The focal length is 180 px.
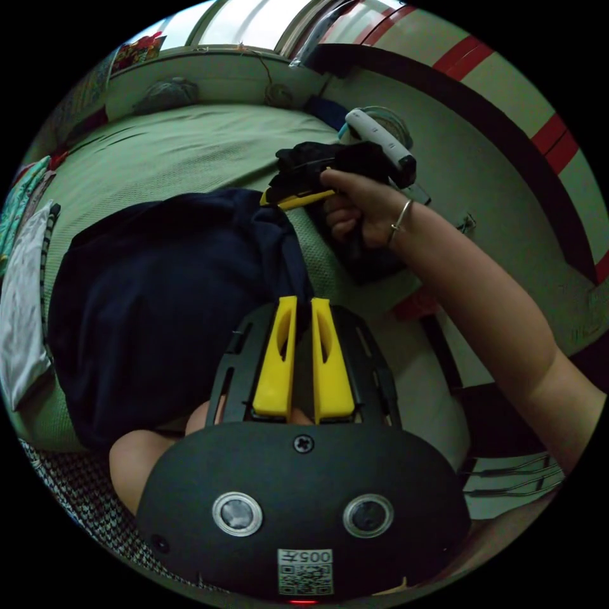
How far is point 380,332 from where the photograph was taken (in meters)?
1.173

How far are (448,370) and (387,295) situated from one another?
4.868ft

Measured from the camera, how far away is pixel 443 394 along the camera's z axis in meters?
1.283

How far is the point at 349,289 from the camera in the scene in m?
0.392

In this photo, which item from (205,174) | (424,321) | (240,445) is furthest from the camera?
(424,321)

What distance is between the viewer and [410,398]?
111.5 centimetres

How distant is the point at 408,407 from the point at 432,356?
0.548 metres

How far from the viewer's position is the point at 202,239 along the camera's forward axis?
0.281 meters

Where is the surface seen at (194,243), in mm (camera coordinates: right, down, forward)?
(-205, -120, 274)

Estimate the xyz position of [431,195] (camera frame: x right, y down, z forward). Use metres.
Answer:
(0.861, -0.790, 0.901)

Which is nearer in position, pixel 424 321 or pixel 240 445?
pixel 240 445

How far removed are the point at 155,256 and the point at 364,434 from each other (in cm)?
37.1

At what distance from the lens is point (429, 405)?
3.887ft

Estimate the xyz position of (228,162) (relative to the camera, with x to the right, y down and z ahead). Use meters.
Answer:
(-0.240, -0.448, 0.397)

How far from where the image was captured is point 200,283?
10.10 inches

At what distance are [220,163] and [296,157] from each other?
24.0 centimetres

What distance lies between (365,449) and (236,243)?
13.27 inches

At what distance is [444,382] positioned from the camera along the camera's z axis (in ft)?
4.350

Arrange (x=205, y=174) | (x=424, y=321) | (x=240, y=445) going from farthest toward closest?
(x=424, y=321) > (x=205, y=174) > (x=240, y=445)

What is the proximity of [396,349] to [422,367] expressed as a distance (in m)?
0.356

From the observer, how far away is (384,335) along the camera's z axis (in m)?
1.182

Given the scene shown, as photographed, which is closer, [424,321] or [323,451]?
[323,451]

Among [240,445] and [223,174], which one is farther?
[223,174]
